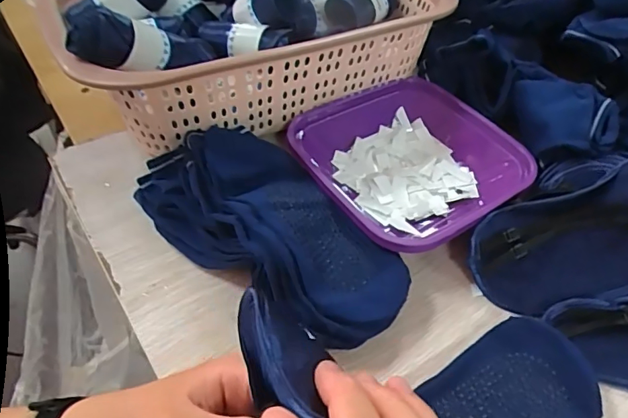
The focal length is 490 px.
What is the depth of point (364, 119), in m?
0.439
